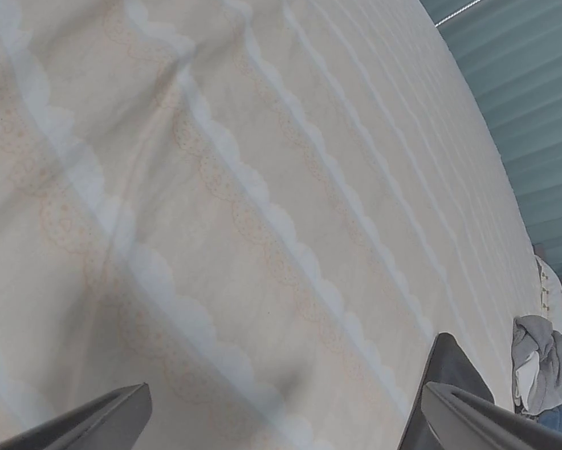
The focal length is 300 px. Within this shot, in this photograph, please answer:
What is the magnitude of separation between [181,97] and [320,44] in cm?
18.2

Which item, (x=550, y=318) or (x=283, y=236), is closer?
(x=283, y=236)

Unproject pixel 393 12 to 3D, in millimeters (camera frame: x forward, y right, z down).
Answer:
(536, 238, -459)

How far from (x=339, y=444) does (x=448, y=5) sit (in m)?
1.718

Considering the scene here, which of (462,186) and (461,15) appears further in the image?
(461,15)

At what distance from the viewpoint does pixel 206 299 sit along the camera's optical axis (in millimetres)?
130

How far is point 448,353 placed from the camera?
249 mm

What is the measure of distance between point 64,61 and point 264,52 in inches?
5.53

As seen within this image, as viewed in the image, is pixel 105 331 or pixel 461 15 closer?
pixel 105 331

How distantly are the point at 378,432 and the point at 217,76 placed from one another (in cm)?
26.4

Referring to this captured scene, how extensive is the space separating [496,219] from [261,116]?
0.686m

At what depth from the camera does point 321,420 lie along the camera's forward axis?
5.92 inches

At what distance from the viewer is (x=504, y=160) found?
132.0cm

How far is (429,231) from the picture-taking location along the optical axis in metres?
0.308

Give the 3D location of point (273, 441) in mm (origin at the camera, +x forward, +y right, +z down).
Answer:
(128, -4, 110)

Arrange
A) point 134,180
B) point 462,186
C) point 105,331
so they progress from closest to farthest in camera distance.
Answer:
point 105,331
point 134,180
point 462,186

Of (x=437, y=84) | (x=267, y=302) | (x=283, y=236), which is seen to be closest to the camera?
(x=267, y=302)

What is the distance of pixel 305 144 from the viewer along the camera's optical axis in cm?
20.9

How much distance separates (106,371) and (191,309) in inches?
1.72

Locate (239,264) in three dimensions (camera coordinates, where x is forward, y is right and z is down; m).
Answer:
(0.147, -0.021, 0.020)

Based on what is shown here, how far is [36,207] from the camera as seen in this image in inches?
3.70

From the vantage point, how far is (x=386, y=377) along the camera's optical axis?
0.198 metres

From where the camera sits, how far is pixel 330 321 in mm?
176
